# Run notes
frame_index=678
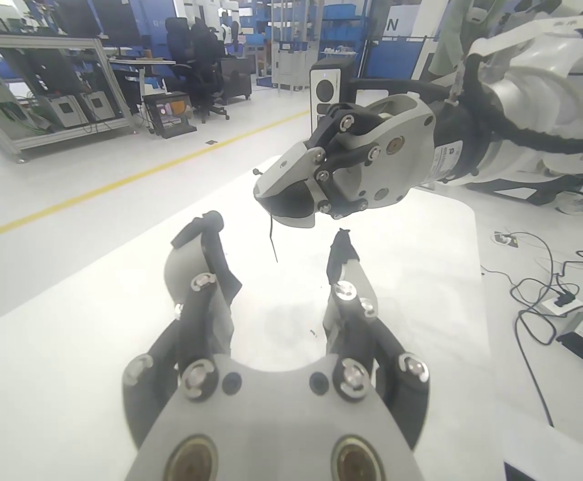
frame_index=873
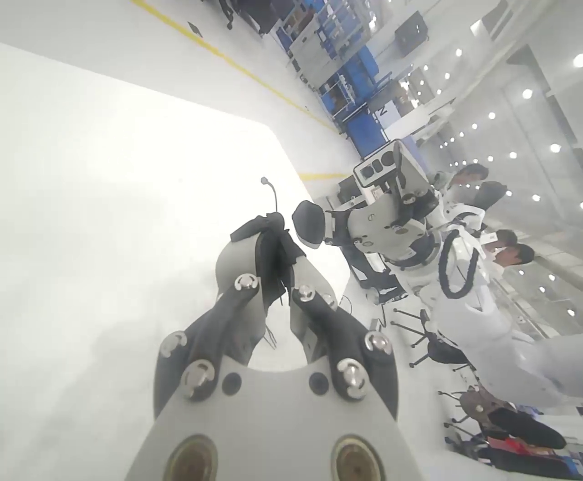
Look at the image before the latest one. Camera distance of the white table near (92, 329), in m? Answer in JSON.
{"value_m": 0.29}
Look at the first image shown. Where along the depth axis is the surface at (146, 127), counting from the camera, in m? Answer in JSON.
{"value_m": 2.68}
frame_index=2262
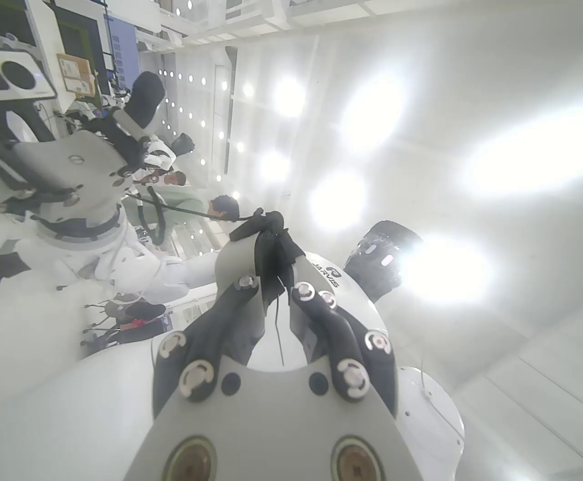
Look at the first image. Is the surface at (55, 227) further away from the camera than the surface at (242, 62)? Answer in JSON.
{"value": false}
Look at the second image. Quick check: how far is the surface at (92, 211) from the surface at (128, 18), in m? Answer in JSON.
{"value_m": 1.88}
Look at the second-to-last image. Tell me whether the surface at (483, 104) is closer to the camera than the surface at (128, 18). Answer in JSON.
{"value": false}
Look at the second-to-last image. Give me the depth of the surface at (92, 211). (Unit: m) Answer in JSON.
{"value_m": 0.23}
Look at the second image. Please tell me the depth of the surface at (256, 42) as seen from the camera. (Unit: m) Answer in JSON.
{"value_m": 3.18}
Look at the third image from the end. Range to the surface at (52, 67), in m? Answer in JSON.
{"value_m": 2.00}
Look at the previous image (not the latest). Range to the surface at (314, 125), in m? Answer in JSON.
{"value_m": 3.85}
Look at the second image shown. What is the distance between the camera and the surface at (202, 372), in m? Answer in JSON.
{"value_m": 0.06}
